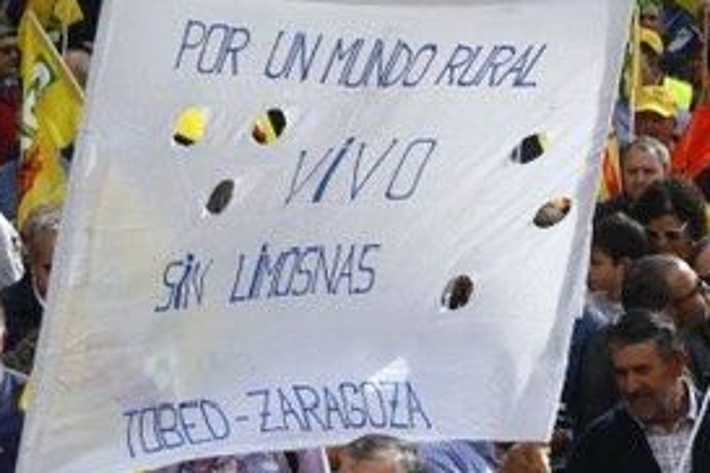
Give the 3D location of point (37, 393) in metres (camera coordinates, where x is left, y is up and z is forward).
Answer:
(0.59, -0.29, 6.12)

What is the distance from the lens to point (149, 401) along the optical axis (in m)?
6.31

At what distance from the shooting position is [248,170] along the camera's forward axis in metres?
6.37

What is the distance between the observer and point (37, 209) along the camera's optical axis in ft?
34.9

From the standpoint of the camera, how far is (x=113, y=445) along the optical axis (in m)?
6.27

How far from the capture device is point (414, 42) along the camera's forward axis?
6597 mm

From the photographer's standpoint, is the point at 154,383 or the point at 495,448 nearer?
the point at 154,383

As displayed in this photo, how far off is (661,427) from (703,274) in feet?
4.53

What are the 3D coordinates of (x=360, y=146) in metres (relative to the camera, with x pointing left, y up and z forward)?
(-0.01, 0.18, 6.55)

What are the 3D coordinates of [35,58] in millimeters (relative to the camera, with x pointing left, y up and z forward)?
(1208, 673, 12462)

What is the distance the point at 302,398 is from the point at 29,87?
20.0ft

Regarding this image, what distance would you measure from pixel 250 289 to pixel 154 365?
0.26 metres

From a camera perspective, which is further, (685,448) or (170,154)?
(685,448)

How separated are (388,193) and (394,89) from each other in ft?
0.68

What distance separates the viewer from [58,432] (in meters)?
6.19

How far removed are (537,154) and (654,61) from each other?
850cm

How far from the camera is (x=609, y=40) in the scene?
6958 millimetres

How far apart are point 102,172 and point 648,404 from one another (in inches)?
102

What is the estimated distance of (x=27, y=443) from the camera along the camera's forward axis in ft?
20.2

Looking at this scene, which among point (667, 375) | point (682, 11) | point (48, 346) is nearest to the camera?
point (48, 346)

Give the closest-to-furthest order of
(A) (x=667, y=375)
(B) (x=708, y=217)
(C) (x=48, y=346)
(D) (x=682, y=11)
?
(C) (x=48, y=346) → (A) (x=667, y=375) → (B) (x=708, y=217) → (D) (x=682, y=11)

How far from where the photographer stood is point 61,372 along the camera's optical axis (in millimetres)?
6153

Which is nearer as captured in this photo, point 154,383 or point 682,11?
point 154,383
